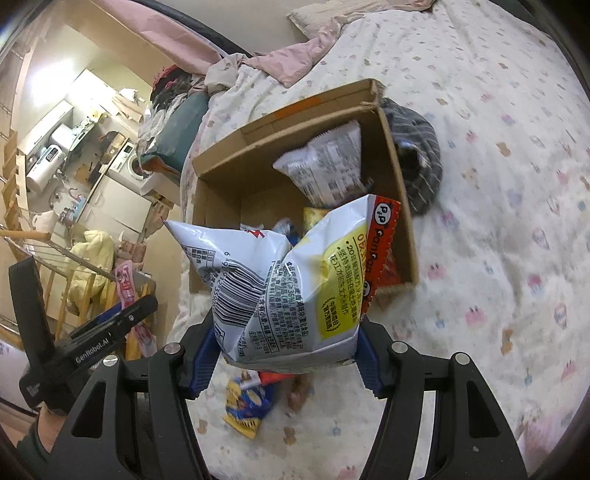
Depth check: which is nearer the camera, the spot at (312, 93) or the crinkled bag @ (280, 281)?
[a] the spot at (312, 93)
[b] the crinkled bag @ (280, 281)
[b] the crinkled bag @ (280, 281)
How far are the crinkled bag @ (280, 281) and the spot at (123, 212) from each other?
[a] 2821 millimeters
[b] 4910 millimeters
[a] 2821 millimeters
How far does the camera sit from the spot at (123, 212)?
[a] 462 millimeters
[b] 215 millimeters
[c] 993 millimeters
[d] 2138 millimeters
[d] 2138 millimeters
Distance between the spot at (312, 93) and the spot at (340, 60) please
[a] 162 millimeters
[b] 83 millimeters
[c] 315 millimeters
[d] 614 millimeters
[a] 162 millimeters
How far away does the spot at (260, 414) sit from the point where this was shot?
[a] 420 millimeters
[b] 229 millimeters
[b] 229 millimeters
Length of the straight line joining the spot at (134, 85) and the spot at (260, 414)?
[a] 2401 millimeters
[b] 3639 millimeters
[b] 3639 millimeters
